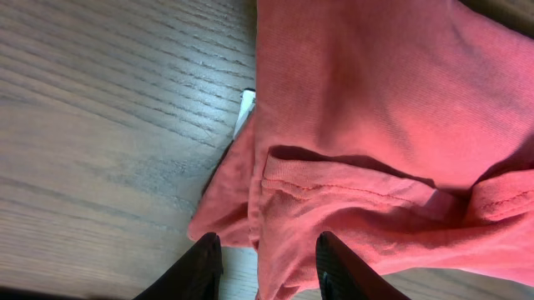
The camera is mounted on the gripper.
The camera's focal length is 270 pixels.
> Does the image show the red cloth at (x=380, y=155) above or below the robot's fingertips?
In the image, the red cloth at (x=380, y=155) is above the robot's fingertips.
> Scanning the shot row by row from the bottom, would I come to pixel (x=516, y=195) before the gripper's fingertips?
No.
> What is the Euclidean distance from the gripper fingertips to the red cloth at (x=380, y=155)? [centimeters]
It measures 8.5 cm.
